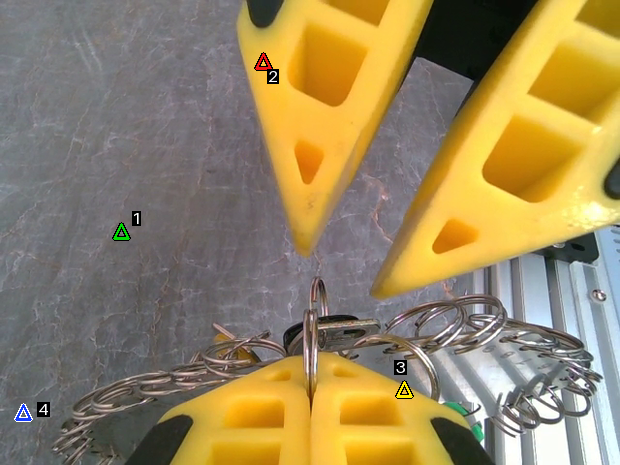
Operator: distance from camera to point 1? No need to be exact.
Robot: 30 cm
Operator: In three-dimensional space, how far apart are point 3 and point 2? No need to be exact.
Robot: 6 cm
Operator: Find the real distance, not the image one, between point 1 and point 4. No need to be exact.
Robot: 13 cm
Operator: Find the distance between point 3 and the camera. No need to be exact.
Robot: 7 cm
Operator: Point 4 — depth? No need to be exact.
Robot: 22 cm
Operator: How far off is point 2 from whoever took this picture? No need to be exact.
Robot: 6 cm
